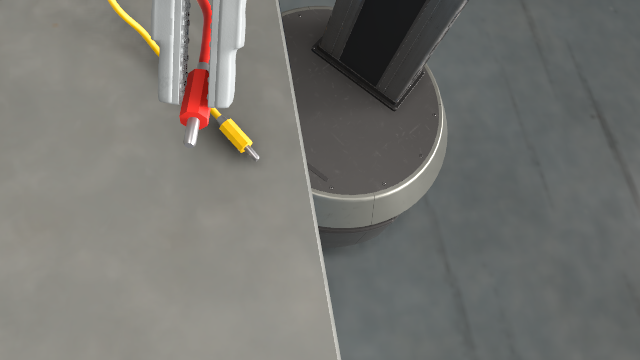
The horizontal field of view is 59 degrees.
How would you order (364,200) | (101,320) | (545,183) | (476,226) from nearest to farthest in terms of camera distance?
1. (101,320)
2. (364,200)
3. (476,226)
4. (545,183)

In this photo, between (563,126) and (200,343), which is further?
(563,126)

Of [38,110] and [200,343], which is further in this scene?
[38,110]

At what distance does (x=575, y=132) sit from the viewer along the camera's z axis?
166.8cm

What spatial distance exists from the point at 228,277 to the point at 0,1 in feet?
1.048

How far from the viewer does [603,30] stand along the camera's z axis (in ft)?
6.109

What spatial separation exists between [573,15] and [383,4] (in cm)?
109.9

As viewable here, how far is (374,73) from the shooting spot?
1.203 meters

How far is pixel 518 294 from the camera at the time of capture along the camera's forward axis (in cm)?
142.3

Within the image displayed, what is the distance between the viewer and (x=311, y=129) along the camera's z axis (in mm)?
1179

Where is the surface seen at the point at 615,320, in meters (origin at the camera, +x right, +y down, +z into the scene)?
(0.755, 0.359, 1.456)

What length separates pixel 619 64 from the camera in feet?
5.964

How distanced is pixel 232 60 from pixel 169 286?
23.2cm

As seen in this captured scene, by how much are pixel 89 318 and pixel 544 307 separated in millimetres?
1261

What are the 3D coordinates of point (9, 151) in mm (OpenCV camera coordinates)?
(-248, -23, 455)

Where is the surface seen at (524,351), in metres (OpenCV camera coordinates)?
(0.491, 0.411, 1.368)

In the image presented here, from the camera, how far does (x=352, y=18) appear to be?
1.121m

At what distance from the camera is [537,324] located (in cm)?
140.3

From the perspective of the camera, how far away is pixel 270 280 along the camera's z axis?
46.2 cm

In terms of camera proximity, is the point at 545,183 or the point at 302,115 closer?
the point at 302,115

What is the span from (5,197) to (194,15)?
235 millimetres

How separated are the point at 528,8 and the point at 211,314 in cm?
170.3

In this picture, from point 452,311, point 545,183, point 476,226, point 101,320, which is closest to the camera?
point 101,320
